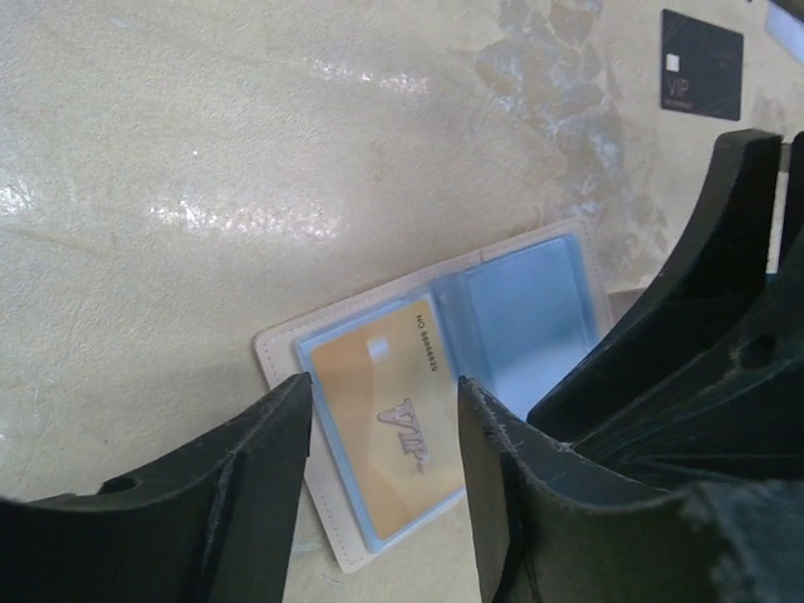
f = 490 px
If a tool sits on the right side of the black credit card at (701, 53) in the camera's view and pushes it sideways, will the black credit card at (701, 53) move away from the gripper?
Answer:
no
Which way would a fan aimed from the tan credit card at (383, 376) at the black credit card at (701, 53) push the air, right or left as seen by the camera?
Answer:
right
